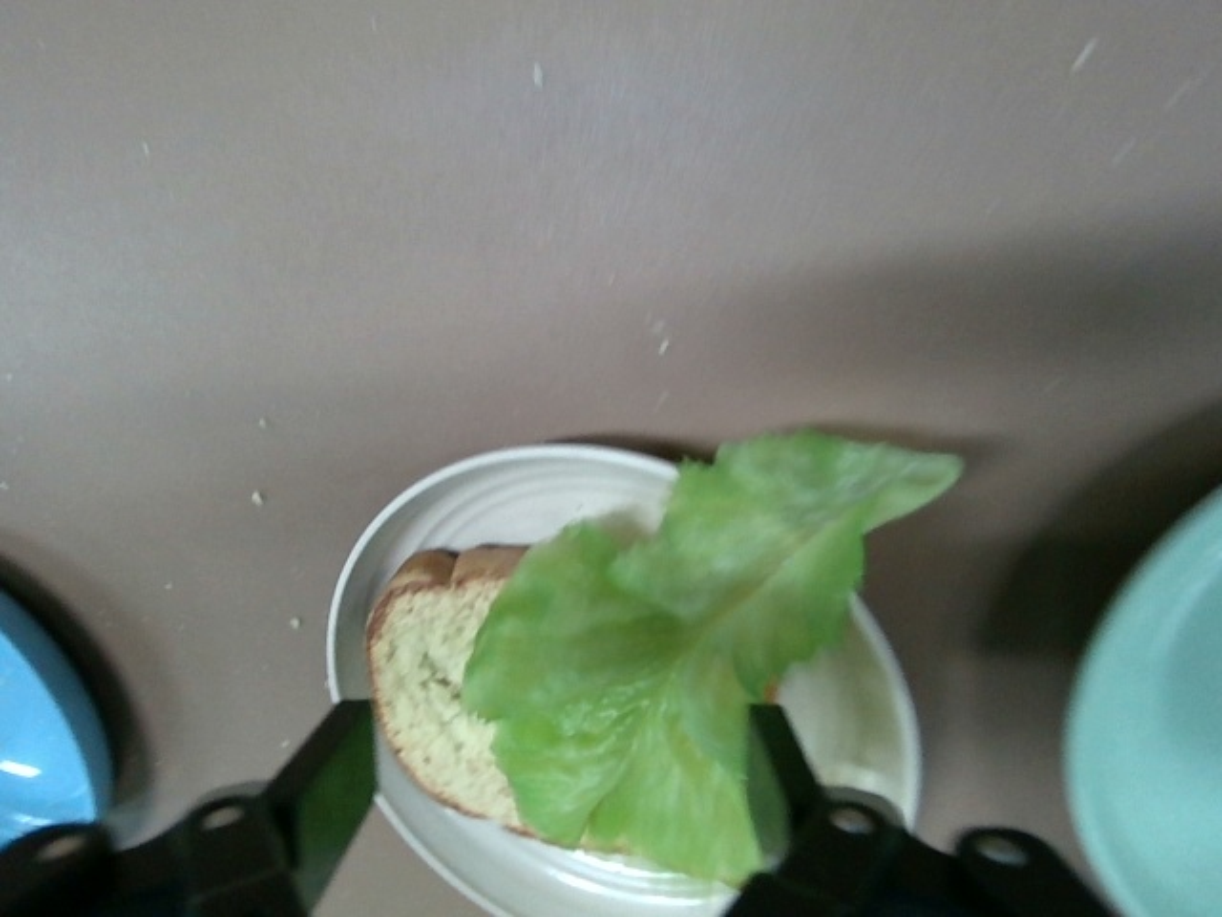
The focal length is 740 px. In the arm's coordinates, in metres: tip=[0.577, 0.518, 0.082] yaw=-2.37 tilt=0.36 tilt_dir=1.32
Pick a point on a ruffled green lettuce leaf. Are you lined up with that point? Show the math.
Ruffled green lettuce leaf: pixel (667, 652)
Going straight down, the gripper lands at: (599, 676)
Error right in the image ≈ 0.016 m
Error up in the image ≈ 0.007 m
Image right, in the arm's axes = (cos(yaw), sin(yaw)) = (cos(-2.37), sin(-2.37)) = (-0.717, -0.697)
Image up, in the arm's axes = (-sin(yaw), cos(yaw)) = (0.697, -0.717)
Move = error right × image right + error up × image up = 0.016 × (-0.717, -0.697) + 0.007 × (0.697, -0.717) = (-0.007, -0.016) m
Goal = tip + move = (0.577, 0.518) + (-0.007, -0.016) = (0.570, 0.502) m
Length of the move = √((-0.007)² + (-0.016)²) = 0.017 m
Lined up (within 0.02 m)? 0.017 < 0.02, so yes
